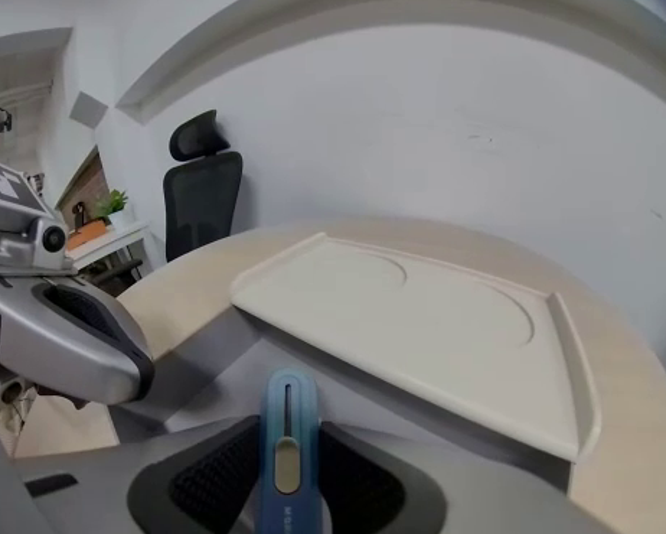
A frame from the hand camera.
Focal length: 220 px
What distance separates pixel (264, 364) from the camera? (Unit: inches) 6.7 inches.
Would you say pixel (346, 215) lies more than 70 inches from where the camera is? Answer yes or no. No.
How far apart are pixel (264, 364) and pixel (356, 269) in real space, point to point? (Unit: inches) 4.7 inches.
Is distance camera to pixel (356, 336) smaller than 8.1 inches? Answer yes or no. Yes.
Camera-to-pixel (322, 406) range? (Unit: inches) 5.5 inches.
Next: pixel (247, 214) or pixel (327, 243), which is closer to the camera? Pixel (327, 243).
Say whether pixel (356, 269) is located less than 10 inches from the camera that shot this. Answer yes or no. Yes.
